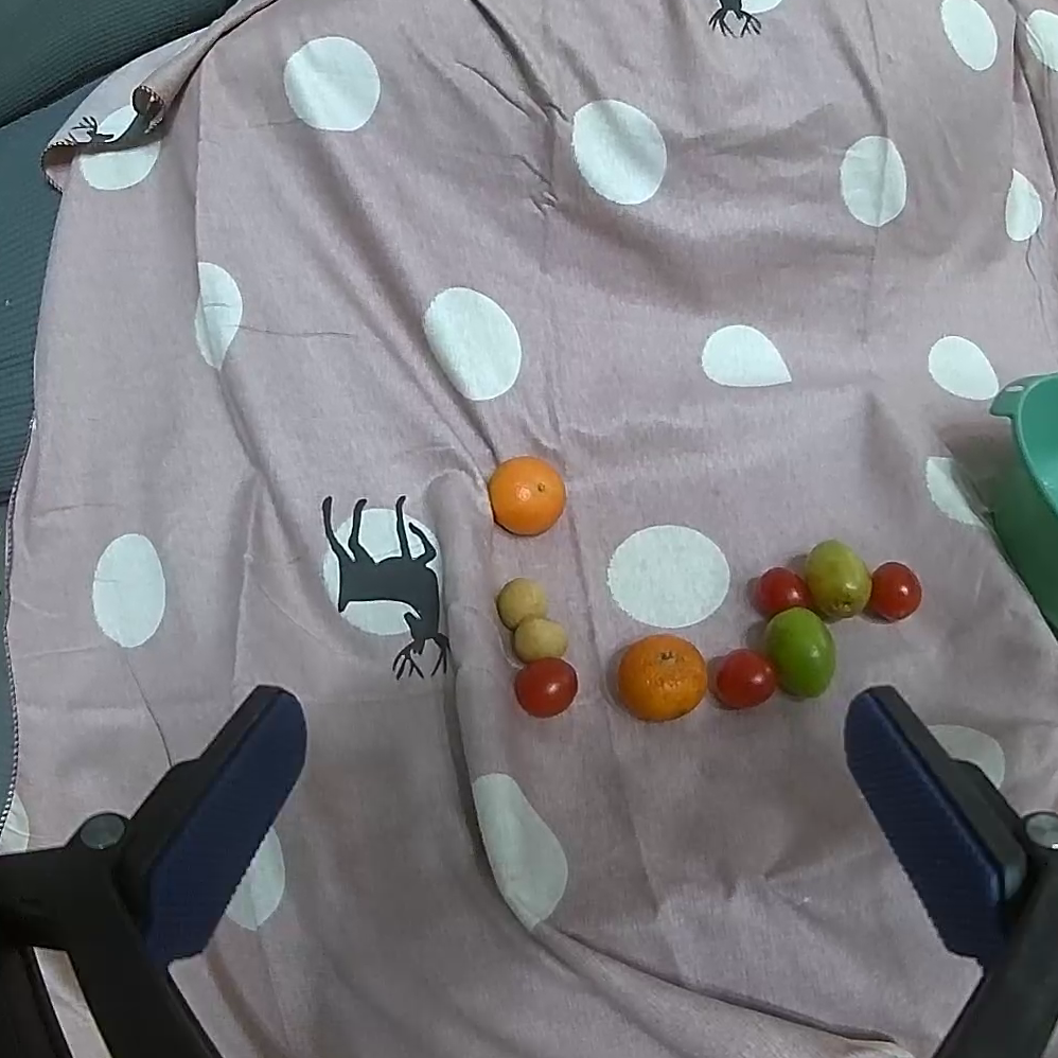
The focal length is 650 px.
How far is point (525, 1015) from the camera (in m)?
0.202
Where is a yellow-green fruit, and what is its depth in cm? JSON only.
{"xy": [839, 579], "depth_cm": 31.5}
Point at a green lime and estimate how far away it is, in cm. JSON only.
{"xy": [798, 651], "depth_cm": 29.3}
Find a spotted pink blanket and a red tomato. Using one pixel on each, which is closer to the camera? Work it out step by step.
Spotted pink blanket: pixel (687, 237), depth ≈ 40.6 cm
Red tomato: pixel (546, 685), depth ≈ 29.8 cm
Depths: 29.8 < 40.6
Closer: red tomato
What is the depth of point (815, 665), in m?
0.290
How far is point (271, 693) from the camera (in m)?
0.096
